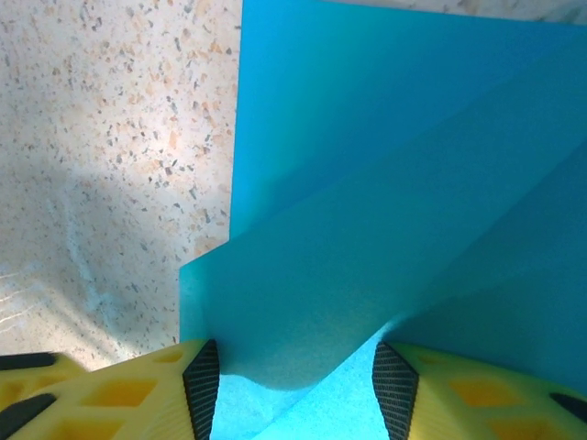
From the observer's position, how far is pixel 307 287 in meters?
0.086

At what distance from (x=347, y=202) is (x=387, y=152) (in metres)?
0.013

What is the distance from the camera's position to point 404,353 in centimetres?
7.9

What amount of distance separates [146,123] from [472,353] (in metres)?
0.114

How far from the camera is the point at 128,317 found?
0.172 meters

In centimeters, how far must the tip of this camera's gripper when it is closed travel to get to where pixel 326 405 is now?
2.4

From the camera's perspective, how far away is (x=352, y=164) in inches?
3.08

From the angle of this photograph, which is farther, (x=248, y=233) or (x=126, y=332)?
(x=126, y=332)

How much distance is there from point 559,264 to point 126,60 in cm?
12.7

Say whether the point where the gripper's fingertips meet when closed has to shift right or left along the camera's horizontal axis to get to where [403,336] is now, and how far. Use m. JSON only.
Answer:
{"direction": "right", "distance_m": 0.024}

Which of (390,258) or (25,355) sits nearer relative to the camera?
(390,258)

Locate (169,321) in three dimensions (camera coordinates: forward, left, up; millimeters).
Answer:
(150, 53, -41)

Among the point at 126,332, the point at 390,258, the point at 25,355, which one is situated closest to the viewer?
the point at 390,258

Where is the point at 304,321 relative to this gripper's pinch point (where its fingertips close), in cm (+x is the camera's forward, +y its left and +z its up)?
(-0.3, -0.1, 1.0)

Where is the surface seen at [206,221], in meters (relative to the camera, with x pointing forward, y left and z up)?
(0.115, 0.028, 0.001)

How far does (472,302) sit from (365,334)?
0.086 ft

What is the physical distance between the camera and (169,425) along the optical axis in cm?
6.2

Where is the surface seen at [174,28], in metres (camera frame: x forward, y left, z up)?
(0.097, 0.033, 0.053)

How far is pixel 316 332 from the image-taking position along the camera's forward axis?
0.091m

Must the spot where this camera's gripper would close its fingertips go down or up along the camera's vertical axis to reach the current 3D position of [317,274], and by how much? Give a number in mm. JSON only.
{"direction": "up", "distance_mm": 23}

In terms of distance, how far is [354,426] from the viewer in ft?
0.338

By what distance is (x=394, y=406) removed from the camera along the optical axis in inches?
3.26

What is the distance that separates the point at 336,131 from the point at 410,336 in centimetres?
5.0

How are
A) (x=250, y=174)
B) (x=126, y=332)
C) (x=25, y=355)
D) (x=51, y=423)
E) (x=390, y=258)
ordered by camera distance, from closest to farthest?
1. (x=51, y=423)
2. (x=390, y=258)
3. (x=250, y=174)
4. (x=25, y=355)
5. (x=126, y=332)

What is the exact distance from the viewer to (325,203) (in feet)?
0.253

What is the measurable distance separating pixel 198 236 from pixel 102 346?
133 millimetres

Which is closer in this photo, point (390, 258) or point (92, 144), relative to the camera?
point (390, 258)
